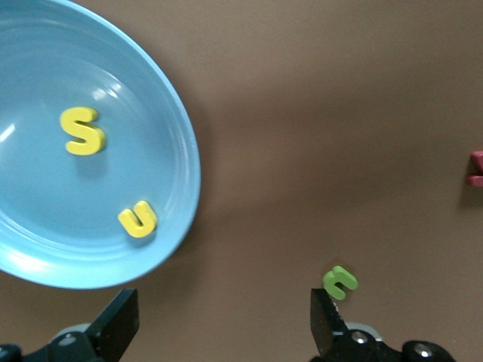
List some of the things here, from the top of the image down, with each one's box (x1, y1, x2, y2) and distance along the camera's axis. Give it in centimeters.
- blue plate: [0, 0, 201, 289]; 22.6 cm
- yellow letter s: [60, 106, 106, 155]; 19.3 cm

